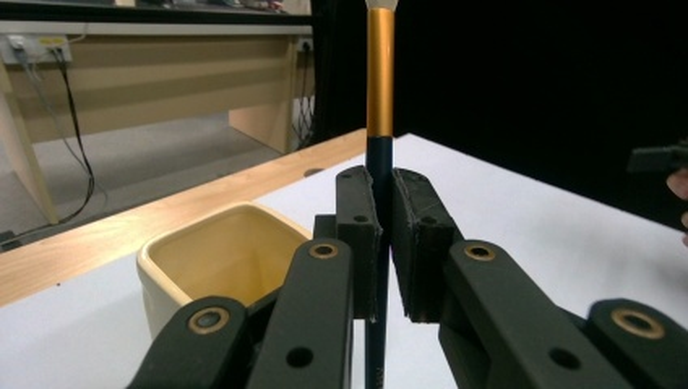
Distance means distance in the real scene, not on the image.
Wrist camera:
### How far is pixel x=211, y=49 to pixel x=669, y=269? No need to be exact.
5ft.

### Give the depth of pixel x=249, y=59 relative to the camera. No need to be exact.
6ft.

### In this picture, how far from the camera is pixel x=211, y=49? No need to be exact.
5ft.

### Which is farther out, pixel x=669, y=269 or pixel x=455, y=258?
Pixel x=669, y=269.

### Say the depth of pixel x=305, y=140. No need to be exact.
7ft.

